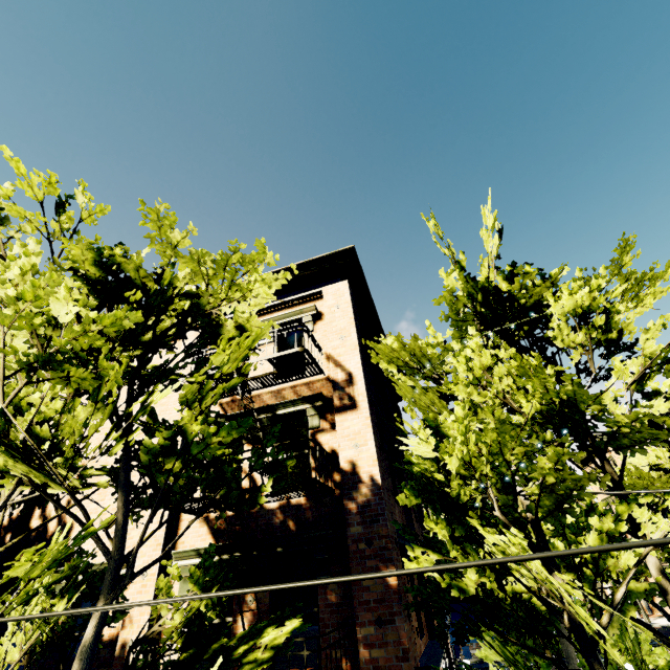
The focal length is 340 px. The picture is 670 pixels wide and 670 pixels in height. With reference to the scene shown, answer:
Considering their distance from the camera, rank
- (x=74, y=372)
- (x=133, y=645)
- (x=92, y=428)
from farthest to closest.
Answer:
1. (x=133, y=645)
2. (x=92, y=428)
3. (x=74, y=372)

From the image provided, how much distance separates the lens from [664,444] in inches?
181

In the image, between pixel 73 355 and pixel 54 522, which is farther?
pixel 54 522

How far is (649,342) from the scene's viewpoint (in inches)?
172

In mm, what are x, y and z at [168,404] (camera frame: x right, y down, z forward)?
(-5086, 2120, 10203)

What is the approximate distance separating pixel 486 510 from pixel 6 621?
5113mm

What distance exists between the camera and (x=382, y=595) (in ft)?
19.3

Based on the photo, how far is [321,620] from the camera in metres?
6.15

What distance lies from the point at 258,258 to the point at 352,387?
4.29 meters

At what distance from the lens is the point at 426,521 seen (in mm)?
4234

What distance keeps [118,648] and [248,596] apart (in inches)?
110

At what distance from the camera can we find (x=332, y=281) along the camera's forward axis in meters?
10.9

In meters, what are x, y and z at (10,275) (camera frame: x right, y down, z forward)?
(-3.74, -0.68, 3.86)

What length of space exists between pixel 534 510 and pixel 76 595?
661cm

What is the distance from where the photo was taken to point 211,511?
7.73 meters

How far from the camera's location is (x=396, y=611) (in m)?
5.70

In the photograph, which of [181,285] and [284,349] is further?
[284,349]

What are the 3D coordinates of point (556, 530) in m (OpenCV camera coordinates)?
(6.19, 5.46, 9.37)

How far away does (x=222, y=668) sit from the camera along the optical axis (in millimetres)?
3973

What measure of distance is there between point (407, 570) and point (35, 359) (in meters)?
3.76

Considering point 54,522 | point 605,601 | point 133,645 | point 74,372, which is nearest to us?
point 74,372

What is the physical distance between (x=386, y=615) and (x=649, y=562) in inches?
162
